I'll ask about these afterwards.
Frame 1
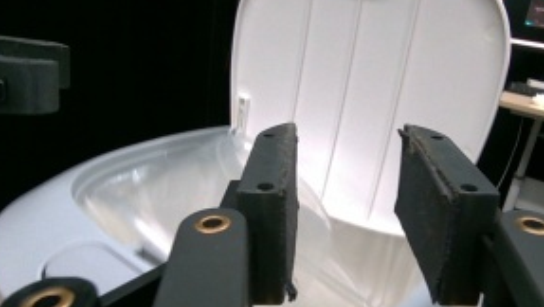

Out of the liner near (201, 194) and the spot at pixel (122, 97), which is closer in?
the liner near (201, 194)

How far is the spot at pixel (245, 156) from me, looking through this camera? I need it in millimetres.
285 millimeters

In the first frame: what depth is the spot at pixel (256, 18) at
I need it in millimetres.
268 millimeters

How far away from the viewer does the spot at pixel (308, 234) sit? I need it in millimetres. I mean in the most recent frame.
257 millimeters

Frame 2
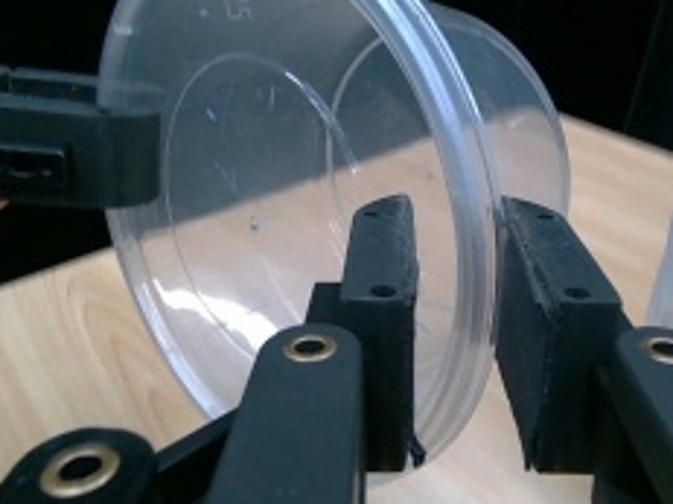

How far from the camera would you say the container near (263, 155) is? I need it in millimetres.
169 millimeters

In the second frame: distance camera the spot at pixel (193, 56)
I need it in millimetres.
155 millimeters

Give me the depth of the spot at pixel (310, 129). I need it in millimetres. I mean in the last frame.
164 millimeters

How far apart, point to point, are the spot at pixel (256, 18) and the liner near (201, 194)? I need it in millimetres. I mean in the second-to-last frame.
118 millimeters

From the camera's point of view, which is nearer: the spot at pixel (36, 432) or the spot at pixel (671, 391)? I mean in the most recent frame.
the spot at pixel (671, 391)

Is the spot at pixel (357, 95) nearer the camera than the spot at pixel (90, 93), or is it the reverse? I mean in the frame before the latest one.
the spot at pixel (357, 95)

